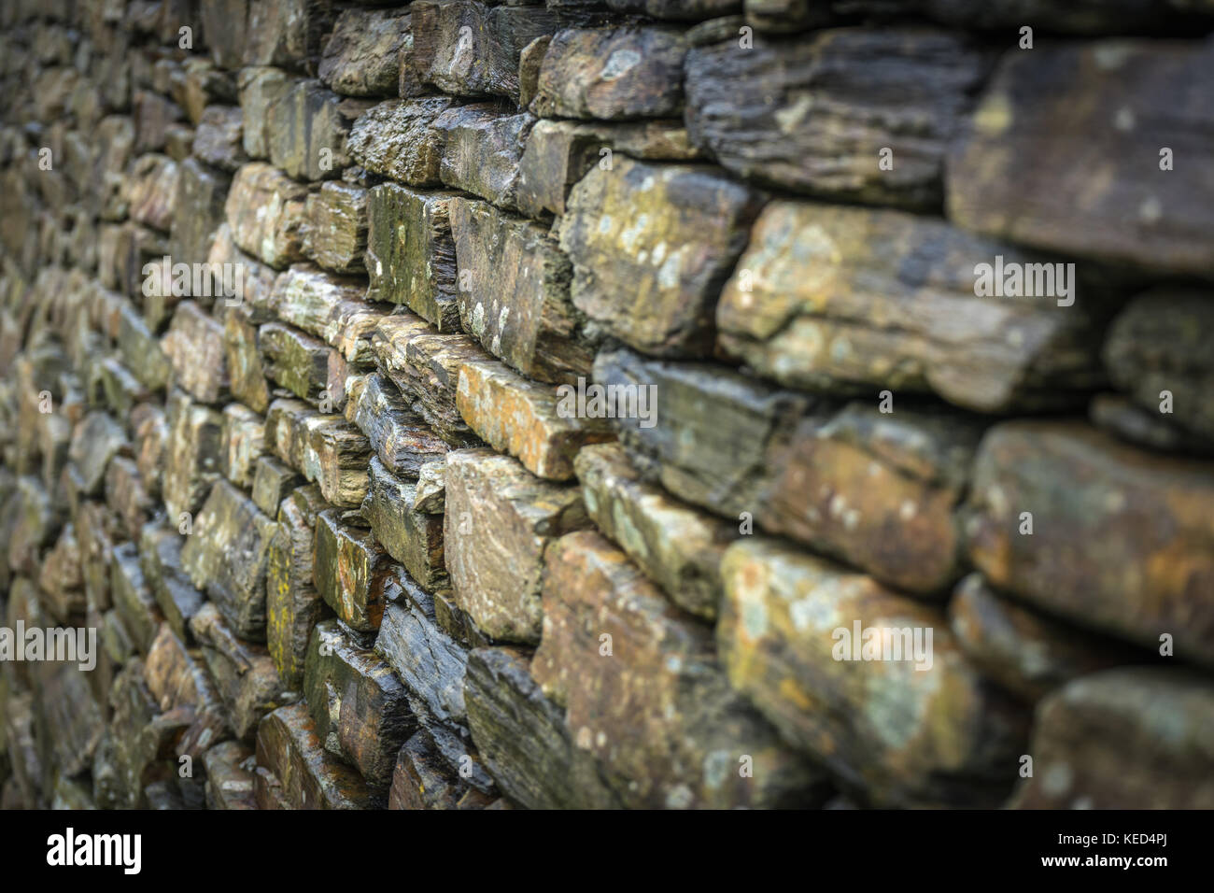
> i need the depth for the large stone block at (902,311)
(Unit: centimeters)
The depth of the large stone block at (902,311) is 116.2 centimetres.
